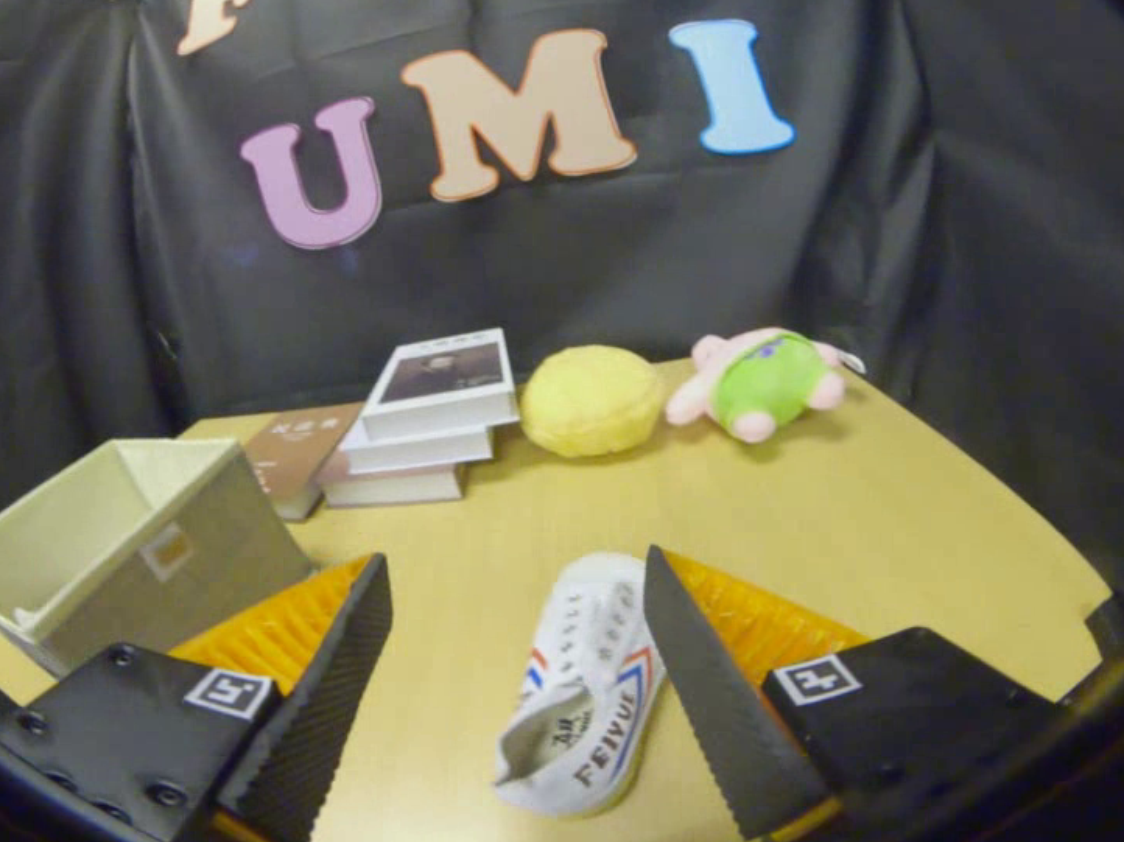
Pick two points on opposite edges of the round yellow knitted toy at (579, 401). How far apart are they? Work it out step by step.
Actual size ~ 16.4 cm
Edges: (520, 401), (663, 401)
Size in the image = 663 - 520 = 143 px
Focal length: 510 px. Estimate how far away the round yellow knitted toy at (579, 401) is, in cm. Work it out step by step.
Distance from the camera = focal length * actual size / size in the image = 510 * 16.4 / 143 = 58.5 cm
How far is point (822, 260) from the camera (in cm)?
84.6
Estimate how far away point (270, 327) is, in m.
1.042
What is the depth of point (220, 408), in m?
1.094
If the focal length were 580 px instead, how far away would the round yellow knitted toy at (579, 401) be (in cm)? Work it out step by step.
Distance from the camera = focal length * actual size / size in the image = 580 * 16.4 / 143 = 66.5 cm
